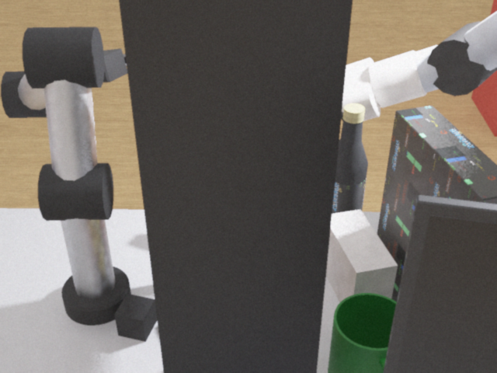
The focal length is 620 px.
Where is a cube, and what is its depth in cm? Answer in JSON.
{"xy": [136, 317], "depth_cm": 82.8}
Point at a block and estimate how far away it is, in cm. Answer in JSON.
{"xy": [358, 258], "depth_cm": 84.5}
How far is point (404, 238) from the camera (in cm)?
83.5
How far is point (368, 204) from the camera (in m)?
2.502
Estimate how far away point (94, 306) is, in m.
0.852
